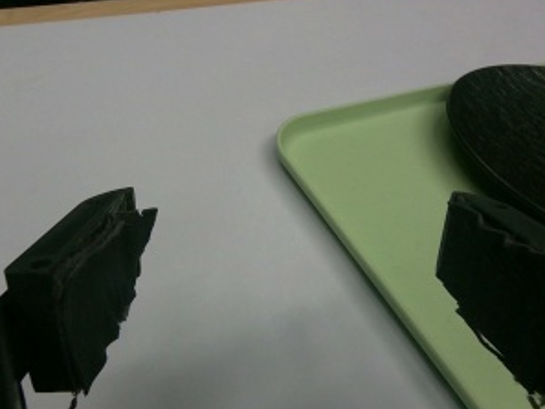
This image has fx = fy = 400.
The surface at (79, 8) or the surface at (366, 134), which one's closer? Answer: The surface at (366, 134)
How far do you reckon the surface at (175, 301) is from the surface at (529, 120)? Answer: 268 mm
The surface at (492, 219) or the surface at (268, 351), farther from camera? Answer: The surface at (268, 351)
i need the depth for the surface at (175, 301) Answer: 188 mm
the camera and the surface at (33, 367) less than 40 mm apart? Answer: No
